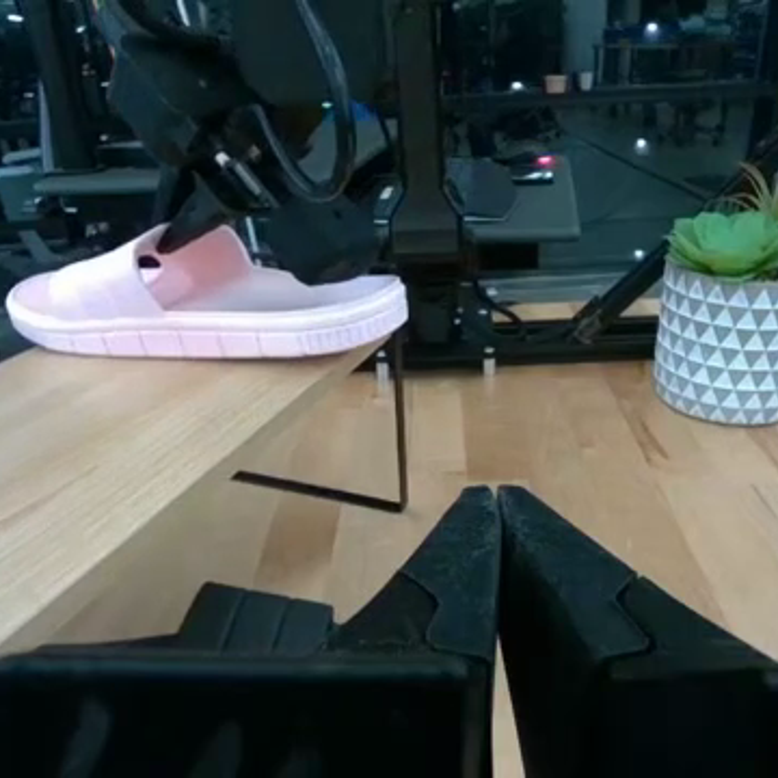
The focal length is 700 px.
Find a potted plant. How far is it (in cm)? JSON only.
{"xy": [744, 284], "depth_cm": 54.5}
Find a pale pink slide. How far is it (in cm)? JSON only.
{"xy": [106, 323], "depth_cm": 39.6}
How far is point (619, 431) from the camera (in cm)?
60.0
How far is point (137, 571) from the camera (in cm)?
46.8
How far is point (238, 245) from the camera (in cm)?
45.0
